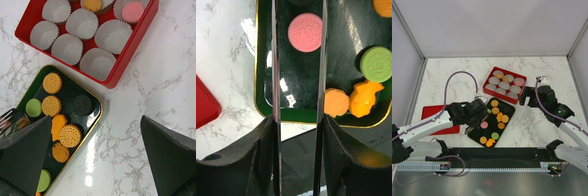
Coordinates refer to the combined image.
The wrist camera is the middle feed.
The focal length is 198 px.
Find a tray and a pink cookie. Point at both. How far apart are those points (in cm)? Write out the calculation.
Tray: at (257, 74), depth ~ 24.0 cm
Pink cookie: at (306, 32), depth ~ 23.2 cm
Offset in the image plane ~ 7.7 cm
Depth offset = 24.0 - 23.2 = 0.8 cm
Distance = sqrt(offset in the image plane**2 + depth offset**2) = sqrt(7.7**2 + 0.8**2) = 7.7 cm
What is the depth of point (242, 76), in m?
0.263
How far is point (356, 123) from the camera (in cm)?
27.8
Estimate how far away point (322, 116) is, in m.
0.139
